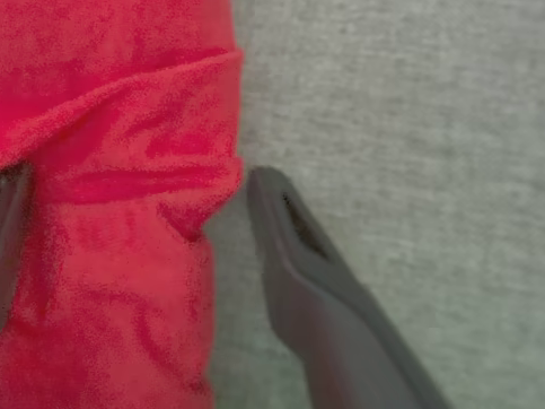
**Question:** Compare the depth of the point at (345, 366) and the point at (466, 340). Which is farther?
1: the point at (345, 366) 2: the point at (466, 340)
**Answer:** 2

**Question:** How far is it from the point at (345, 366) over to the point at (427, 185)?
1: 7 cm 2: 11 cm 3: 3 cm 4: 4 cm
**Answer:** 4

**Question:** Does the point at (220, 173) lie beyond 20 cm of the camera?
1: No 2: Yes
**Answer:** 1

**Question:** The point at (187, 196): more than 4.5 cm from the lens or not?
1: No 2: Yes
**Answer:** 2

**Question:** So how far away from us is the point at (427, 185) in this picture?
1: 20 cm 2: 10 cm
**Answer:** 2

